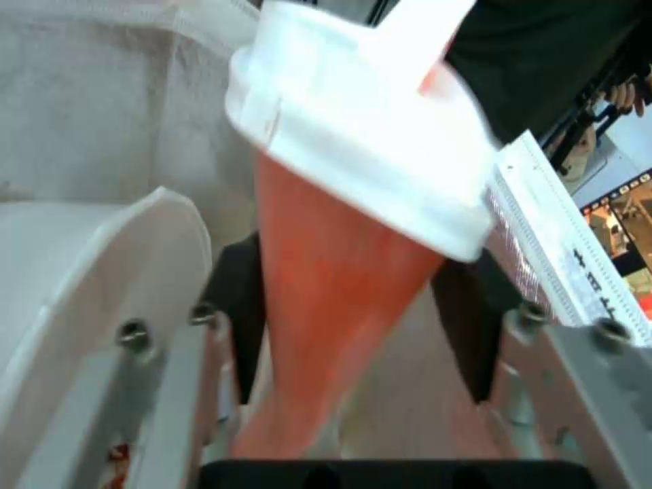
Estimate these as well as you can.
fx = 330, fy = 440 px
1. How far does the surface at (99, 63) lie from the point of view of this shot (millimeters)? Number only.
184
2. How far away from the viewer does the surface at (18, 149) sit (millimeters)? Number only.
189
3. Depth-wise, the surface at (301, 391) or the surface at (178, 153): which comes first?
surface at (301, 391)
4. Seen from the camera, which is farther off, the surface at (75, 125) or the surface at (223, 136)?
surface at (223, 136)
